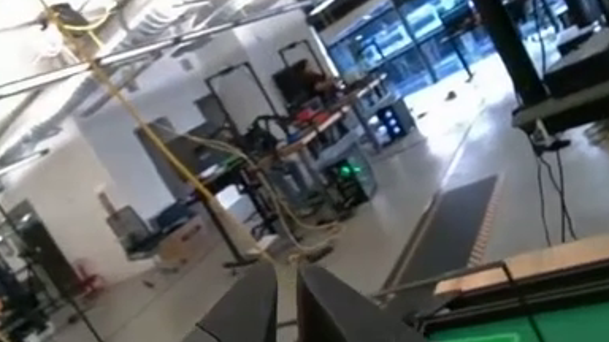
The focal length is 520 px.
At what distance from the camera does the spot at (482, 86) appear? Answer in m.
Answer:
5.350 metres
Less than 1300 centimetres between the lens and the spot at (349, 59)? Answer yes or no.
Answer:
yes
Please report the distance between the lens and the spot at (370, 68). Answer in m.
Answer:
5.352 metres
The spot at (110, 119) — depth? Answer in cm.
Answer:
519.7 centimetres
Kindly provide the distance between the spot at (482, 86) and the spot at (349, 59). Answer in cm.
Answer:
132.2 centimetres
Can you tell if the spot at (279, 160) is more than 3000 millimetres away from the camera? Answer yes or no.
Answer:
yes
